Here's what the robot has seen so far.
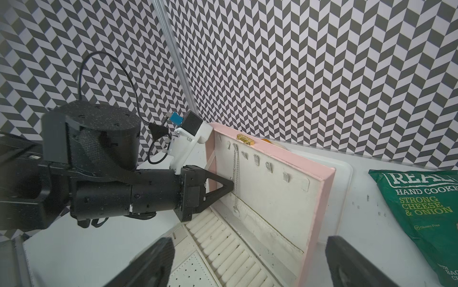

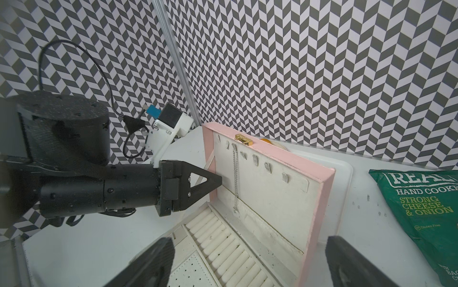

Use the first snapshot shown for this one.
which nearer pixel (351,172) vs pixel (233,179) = pixel (233,179)
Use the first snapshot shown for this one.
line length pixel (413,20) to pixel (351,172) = 33.5cm
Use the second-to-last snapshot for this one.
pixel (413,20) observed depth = 32.4cm
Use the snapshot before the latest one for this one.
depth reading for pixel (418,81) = 36.1cm
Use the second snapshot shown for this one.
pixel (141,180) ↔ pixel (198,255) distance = 15.6cm
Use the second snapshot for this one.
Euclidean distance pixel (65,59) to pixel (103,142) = 55.3cm
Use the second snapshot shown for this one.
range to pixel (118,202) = 20.1cm
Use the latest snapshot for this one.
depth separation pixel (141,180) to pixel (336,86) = 24.3cm
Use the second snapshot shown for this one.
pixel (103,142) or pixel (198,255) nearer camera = pixel (103,142)
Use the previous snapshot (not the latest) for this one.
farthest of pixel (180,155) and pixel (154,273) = pixel (180,155)
